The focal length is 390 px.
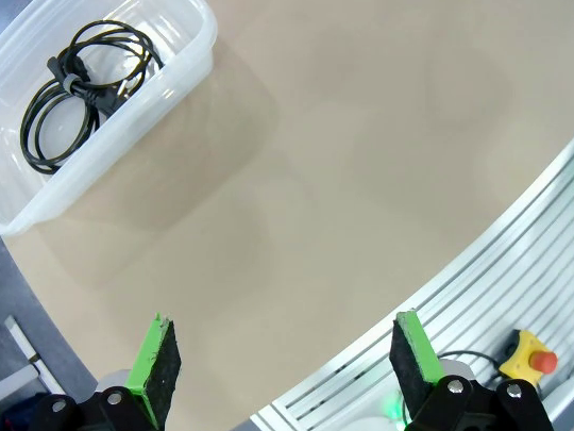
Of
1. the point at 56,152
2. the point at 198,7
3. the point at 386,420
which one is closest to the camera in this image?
the point at 198,7

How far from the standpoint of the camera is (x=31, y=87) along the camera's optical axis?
0.422 metres

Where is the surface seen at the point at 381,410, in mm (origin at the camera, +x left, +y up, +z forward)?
(-160, -328, 582)

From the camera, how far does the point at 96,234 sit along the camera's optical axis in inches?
17.39

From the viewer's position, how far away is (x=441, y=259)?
440 mm

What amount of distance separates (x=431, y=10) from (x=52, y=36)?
0.495 m

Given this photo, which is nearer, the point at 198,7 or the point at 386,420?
the point at 198,7

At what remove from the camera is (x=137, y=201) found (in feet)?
1.451

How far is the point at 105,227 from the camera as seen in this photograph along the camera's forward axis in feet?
1.450

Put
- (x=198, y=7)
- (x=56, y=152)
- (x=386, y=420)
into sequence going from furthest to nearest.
(x=386, y=420)
(x=56, y=152)
(x=198, y=7)

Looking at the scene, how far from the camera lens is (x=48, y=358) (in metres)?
1.291

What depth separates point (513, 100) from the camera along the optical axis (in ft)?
1.446

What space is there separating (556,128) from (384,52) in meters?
0.269

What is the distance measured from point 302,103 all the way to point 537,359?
0.534 meters

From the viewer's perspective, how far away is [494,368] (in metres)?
0.578

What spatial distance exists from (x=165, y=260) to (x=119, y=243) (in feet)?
0.208

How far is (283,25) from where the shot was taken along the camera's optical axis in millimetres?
444

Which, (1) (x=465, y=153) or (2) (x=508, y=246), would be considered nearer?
(1) (x=465, y=153)

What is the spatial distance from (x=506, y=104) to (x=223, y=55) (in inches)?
14.64

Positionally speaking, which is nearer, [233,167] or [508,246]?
[233,167]

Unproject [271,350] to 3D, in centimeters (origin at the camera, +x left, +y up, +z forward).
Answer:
(1.8, -16.1, 44.0)

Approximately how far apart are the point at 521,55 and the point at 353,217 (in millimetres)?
342

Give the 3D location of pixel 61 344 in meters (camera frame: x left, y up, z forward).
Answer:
(0.899, -0.507, 1.290)
